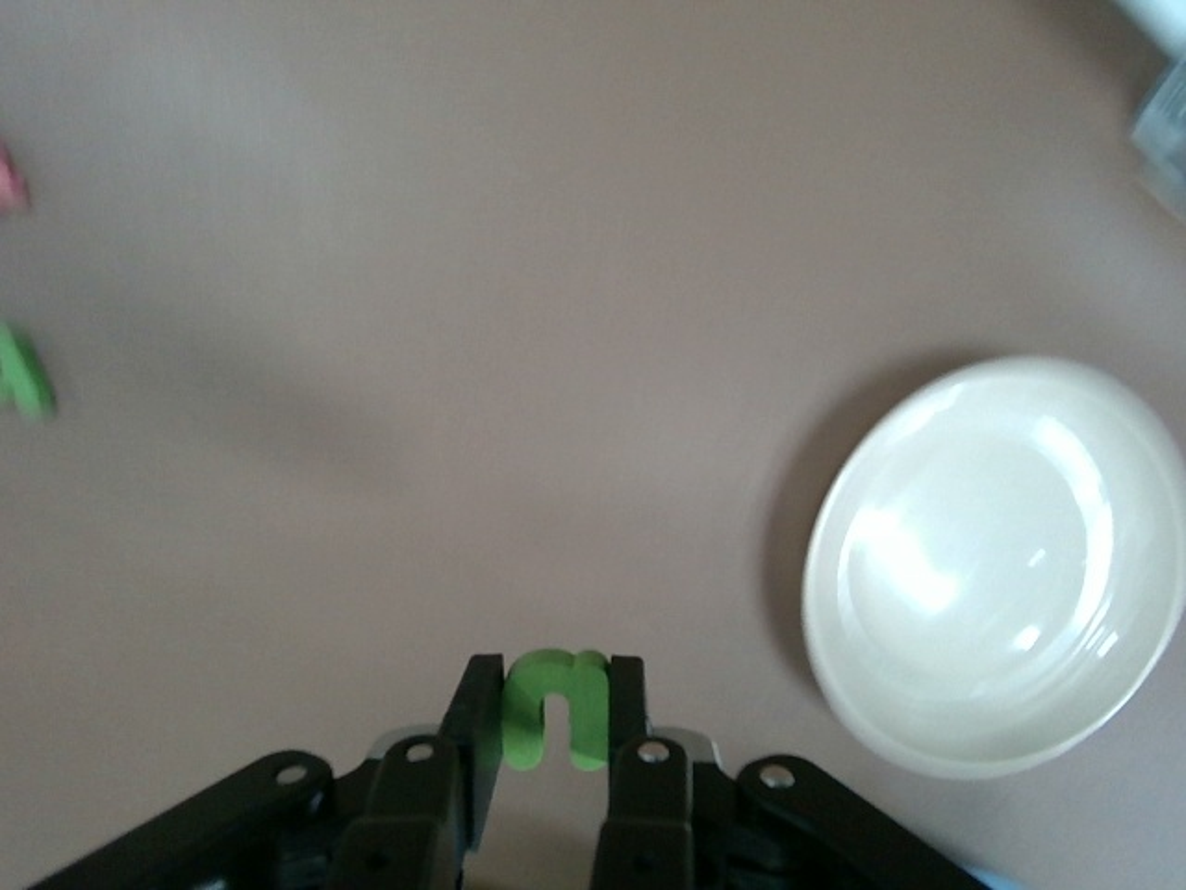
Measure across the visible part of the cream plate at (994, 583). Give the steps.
True size ~ 20.6 cm
Edge pixels: (994, 362), (994, 774)
Size in the image = 774 - 362 = 412 px
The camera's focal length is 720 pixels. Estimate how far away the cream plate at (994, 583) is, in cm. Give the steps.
Distance = focal length * true size / size in the image = 720 * 20.6 / 412 = 36.0 cm
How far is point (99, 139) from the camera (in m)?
0.282
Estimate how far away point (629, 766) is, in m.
0.114
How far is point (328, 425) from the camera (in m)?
0.309
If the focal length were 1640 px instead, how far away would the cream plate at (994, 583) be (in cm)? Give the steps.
Distance = focal length * true size / size in the image = 1640 * 20.6 / 412 = 82.0 cm
